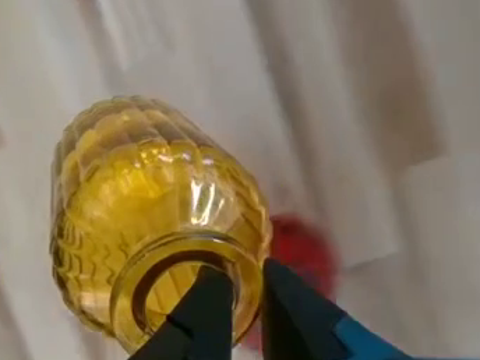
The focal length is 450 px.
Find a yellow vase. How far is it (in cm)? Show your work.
Position in the image: (158, 204)
Opposite edges: (53, 225), (270, 225)
Size in the image = 270 - 53 = 217 px
Physical size ~ 5.5 cm
Depth = focal length * physical size / size in the image = 450 * 5.5 / 217 = 11.4 cm
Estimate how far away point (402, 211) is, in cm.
28.0
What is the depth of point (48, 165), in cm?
30.9
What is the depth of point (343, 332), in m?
0.070
